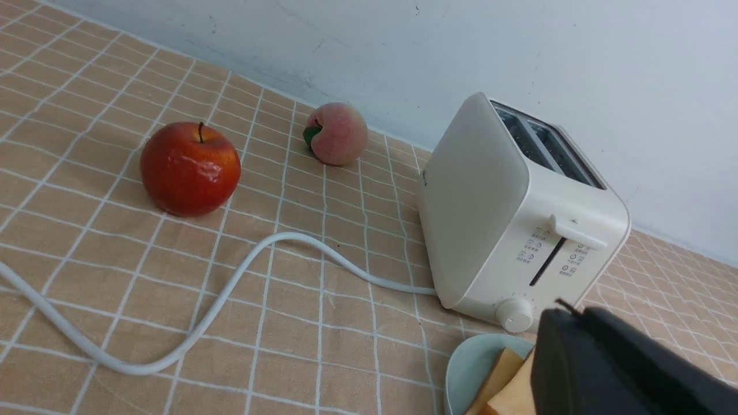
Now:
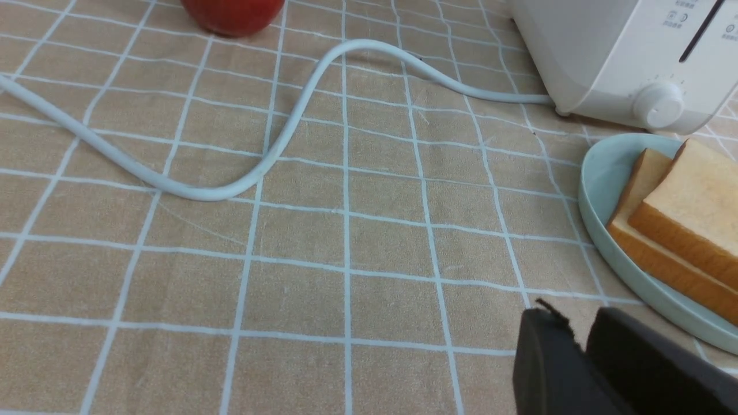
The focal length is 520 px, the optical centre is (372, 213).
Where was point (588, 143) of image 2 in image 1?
[462, 335]
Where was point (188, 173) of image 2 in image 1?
[123, 347]
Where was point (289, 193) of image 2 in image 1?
[204, 371]
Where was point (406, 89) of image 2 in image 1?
[321, 274]
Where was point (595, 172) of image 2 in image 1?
[461, 366]
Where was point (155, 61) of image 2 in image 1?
[112, 236]
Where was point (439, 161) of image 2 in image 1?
[336, 346]
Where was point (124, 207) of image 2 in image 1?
[63, 377]
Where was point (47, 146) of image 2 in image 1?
[8, 314]
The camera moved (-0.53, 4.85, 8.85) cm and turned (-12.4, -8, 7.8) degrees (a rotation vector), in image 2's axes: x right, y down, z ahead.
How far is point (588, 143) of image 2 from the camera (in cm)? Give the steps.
Match in image 1: (462, 335)
Lens distortion: small
Without the rotation = (462, 335) rotated by (12.4, 8, -7.8) degrees = (544, 204)
Shift in y = 204 − 143 = 61 px
Pixels from centre = 204 − 213 = -9 px
Depth = (focal length × move down − pixels from centre × move ahead) / shift = (520 × 4.85 − (-9) × 8.85) / 61 = (2522 − (-79.65)) / 61 = 2601.65 / 61 = 42.6 cm
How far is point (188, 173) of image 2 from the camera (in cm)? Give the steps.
Match in image 1: (123, 347)
Lens distortion: small
Without the rotation = (123, 347) rotated by (12.4, 8, -7.8) degrees = (225, 253)
Shift in y = 253 − 173 = 80 px
Pixels from centre = 253 − 213 = 40 px
Depth = (focal length × move down − pixels from centre × move ahead) / shift = (520 × 4.85 − 40 × 8.85) / 80 = (2522 − 354) / 80 = 2168 / 80 = 27.1 cm
